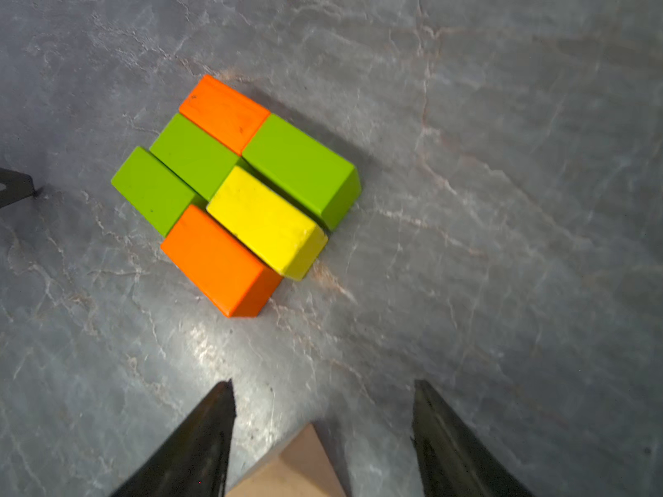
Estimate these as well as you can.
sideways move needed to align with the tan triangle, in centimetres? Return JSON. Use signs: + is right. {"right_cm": -1.0}
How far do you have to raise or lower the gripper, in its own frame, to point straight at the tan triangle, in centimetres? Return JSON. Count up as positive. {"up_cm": -3.5}
